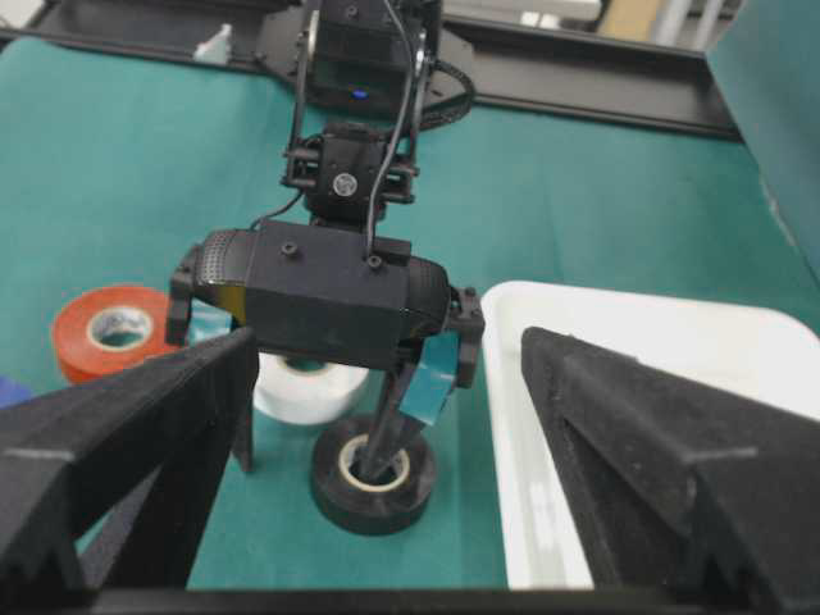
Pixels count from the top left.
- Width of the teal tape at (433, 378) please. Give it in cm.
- 1.7 cm
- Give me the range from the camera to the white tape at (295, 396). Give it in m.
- 0.437 m
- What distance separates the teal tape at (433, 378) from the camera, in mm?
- 346 mm
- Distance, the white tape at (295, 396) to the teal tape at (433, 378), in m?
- 0.115 m
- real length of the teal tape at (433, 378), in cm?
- 4.0 cm
